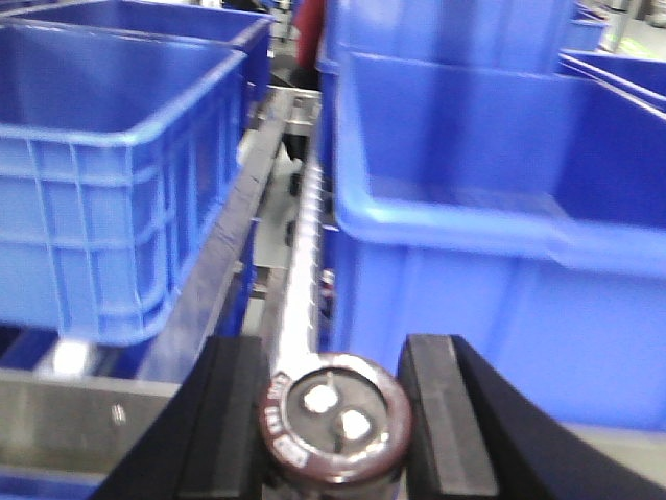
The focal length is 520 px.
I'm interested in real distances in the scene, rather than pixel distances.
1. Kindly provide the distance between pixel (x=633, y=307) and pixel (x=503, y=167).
42.8 centimetres
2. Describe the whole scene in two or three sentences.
Several open blue plastic bins sit on a metal rack with gray rails running between them. The bins in view look empty, and faint spots of purplish light show on some of their surfaces. At the bottom of the photo, a dark round suction-cup-like tip sits between two dark finger-like parts.
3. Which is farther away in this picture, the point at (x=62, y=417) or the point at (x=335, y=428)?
The point at (x=62, y=417)
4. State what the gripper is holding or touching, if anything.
The gripper doesn't appear to be holding anything.
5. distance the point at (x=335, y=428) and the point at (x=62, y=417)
32.9 centimetres
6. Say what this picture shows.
It shows open blue plastic bins on a metal rack, seen from behind a dark gripper with a round tip.
